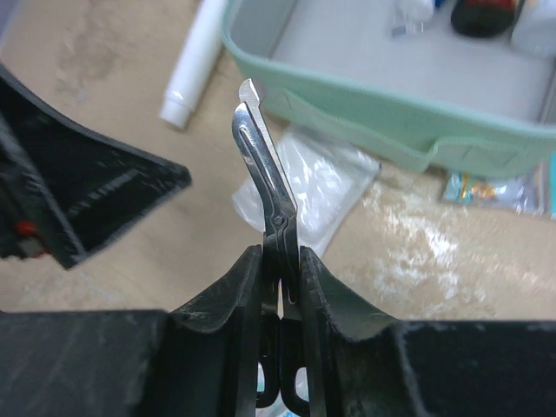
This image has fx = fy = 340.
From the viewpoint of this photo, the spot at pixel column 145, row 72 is 0.37 m away.
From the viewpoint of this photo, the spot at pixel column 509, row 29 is 0.28 m away.
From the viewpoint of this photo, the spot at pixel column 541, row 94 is 0.26 m away.
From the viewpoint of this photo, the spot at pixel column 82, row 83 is 0.39 m away.
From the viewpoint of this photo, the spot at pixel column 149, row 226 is 0.34 m away.
